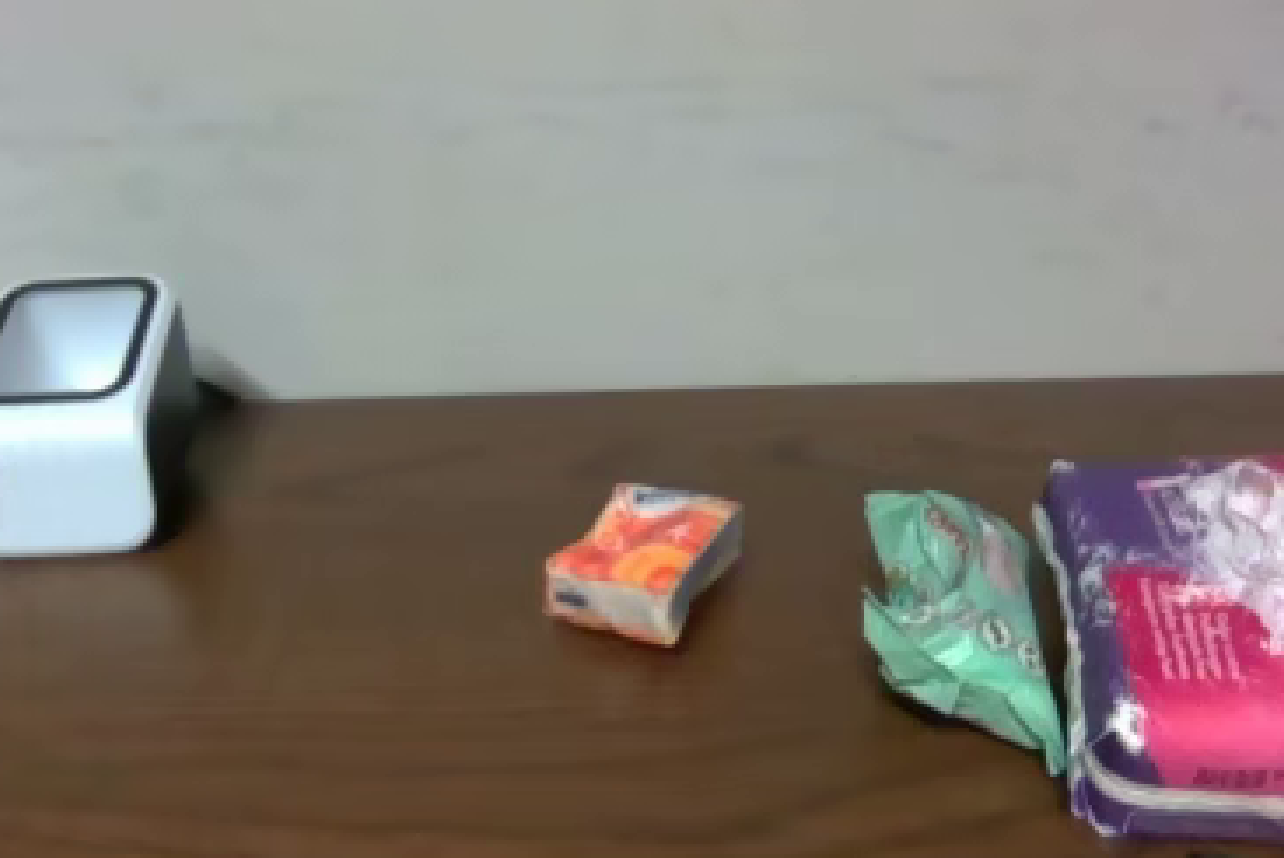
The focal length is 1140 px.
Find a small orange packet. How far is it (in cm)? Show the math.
Position in the image: (628, 579)
Edge pixels: (573, 542), (716, 578)
Size in pixels = √((716 − 573)² + (578 − 542)²) = 147 px
Actual size ≈ 5.4 cm
Depth = focal length × actual size / size in pixels = 1140 × 5.4 / 147 = 41.9 cm
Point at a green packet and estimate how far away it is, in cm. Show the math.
Position in the image: (953, 618)
Edge pixels: (875, 652), (1033, 621)
Size in pixels = √((1033 − 875)² + (652 − 621)²) = 161 px
Actual size ≈ 5.2 cm
Depth = focal length × actual size / size in pixels = 1140 × 5.2 / 161 = 36.8 cm
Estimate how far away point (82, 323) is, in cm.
50.6
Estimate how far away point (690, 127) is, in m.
0.553
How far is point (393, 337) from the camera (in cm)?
60.9
